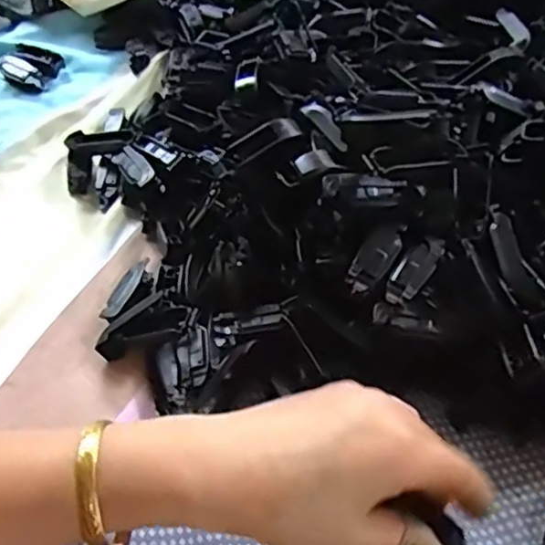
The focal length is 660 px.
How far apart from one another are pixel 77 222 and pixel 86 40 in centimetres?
22.1

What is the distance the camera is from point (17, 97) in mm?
564

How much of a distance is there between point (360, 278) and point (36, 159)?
28.5cm

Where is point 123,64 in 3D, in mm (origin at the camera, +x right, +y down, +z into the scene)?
(-128, -175, 574)

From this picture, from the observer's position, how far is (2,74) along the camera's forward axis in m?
0.570

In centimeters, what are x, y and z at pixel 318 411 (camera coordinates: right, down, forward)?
(1.8, 5.7, 26.6)

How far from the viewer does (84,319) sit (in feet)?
1.268

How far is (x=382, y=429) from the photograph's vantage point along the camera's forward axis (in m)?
0.252

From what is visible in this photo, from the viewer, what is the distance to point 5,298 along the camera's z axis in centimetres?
40.3

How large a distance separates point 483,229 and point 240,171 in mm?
136

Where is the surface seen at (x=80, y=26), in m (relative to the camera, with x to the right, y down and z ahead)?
(-0.173, -0.217, 0.603)

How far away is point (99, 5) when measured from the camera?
0.601 m

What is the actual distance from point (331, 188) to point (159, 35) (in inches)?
12.63

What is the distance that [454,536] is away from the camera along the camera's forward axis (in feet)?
0.943

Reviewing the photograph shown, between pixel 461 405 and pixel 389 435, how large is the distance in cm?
11.7

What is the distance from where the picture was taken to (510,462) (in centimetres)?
33.6

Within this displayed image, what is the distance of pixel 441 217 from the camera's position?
358 millimetres
